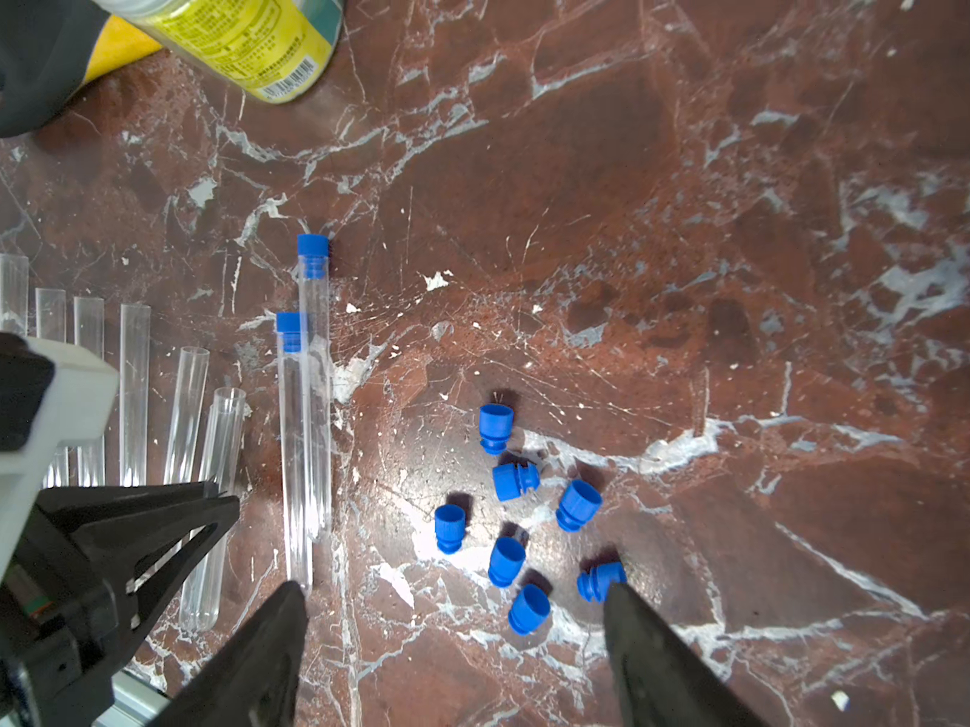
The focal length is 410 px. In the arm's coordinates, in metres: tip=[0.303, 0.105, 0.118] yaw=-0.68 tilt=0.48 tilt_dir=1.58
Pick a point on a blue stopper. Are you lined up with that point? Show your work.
Blue stopper: pixel (313, 248)
Spot straight below the gripper: (522, 459)
Gap right in the image: about -0.109 m
Gap up in the image: about 0.095 m
Image right, in the arm's axes = (cos(yaw), sin(yaw)) = (cos(-0.68), sin(-0.68)) = (0.778, -0.629)
Image up, in the arm's axes = (-sin(yaw), cos(yaw)) = (0.629, 0.778)
Move = gap right * image right + gap up * image up = -0.109 * (0.778, -0.629) + 0.095 * (0.629, 0.778) = (-0.025, 0.142) m
Goal = tip + move = (0.303, 0.105) + (-0.025, 0.142) = (0.278, 0.247) m
Length of the move = sqrt((-0.025)^2 + 0.142^2) = 0.144 m
Lined up (within 0.02 m)? 0.144 >= 0.02, so no
